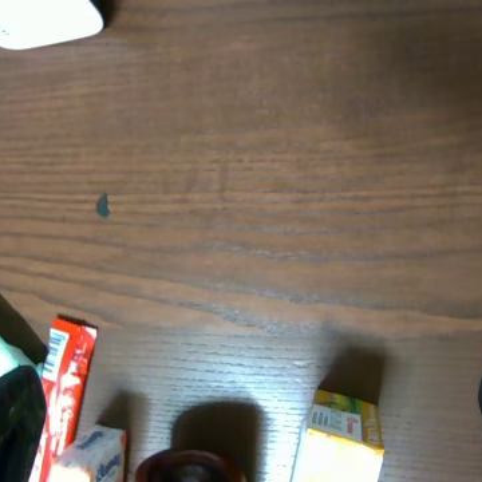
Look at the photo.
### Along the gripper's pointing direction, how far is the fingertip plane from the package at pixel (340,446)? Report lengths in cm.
7.7

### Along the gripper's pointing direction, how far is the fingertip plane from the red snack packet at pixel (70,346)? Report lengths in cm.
16.7

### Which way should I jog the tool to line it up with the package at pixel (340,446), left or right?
right

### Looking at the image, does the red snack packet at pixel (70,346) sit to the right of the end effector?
No

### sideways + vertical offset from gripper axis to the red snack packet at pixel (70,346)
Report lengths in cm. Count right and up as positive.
(-12.5, -11.9)

